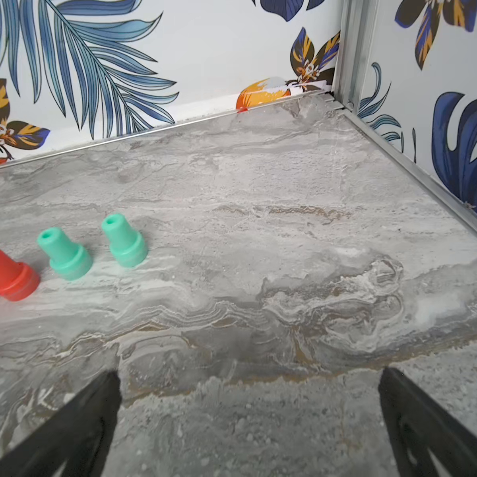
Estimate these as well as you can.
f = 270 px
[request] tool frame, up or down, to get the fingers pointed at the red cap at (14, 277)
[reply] down
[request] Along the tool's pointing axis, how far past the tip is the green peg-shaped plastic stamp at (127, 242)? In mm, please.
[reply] 122 mm
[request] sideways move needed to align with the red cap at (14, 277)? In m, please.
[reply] 0.183 m left
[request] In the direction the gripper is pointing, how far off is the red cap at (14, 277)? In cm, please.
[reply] 10.4 cm
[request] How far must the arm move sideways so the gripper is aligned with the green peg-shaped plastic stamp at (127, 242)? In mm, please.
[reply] 100 mm left
